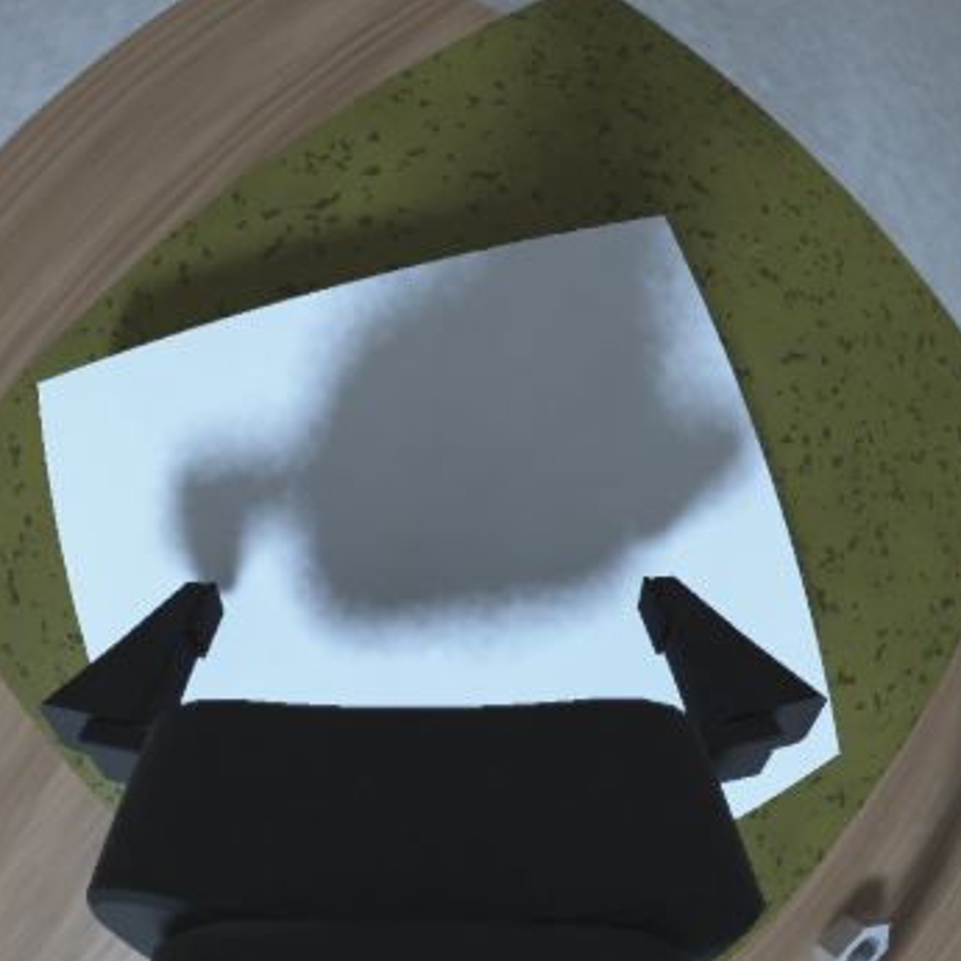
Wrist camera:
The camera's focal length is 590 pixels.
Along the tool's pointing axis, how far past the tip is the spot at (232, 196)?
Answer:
11.6 cm
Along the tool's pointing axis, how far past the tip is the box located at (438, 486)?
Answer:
2.5 cm
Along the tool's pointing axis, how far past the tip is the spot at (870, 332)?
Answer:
10.8 cm
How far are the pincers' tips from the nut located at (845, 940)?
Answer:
25.4 cm
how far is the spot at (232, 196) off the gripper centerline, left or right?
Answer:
left by 7.5 cm
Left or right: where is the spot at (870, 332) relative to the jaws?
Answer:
right
